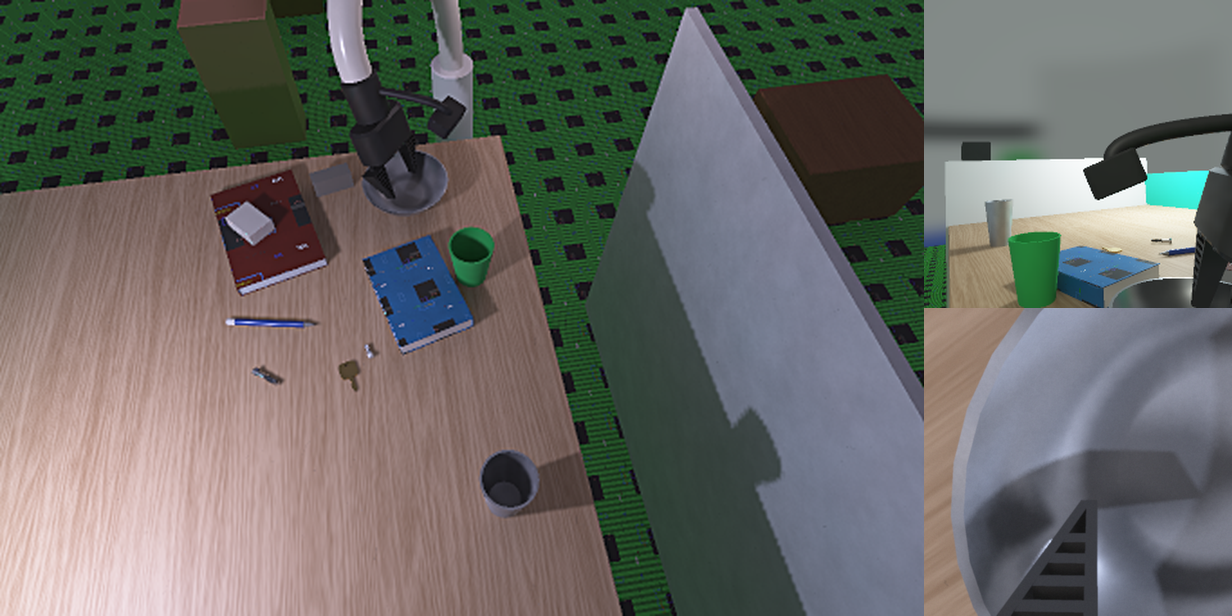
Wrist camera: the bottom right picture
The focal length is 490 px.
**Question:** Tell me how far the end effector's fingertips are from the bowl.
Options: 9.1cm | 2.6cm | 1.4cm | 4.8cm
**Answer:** 2.6cm

